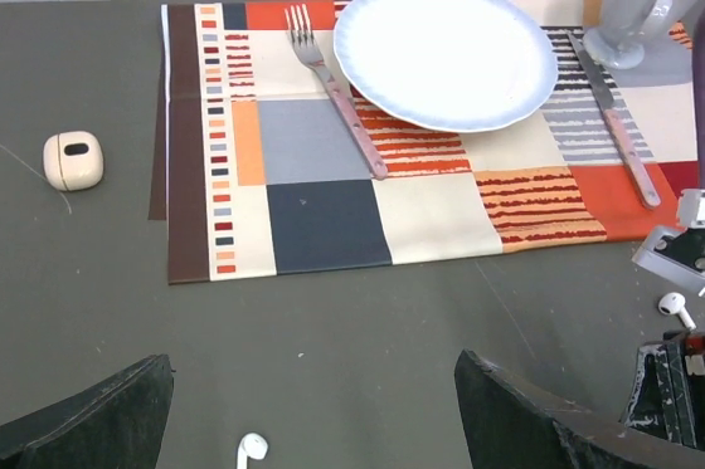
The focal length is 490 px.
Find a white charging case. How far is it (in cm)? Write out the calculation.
Position in the image: (71, 156)
Endpoints: (43, 160), (102, 160)
Size in pixels = 102 - 43 = 59 px
Physical size ≈ 4.6 cm
Distance = focal length * physical size / size in pixels = 490 * 4.6 / 59 = 38.2 cm
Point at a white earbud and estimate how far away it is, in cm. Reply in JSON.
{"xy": [253, 446], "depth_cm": 31.8}
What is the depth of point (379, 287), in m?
0.39
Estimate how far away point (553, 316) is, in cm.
38.3
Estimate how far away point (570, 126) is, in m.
0.47
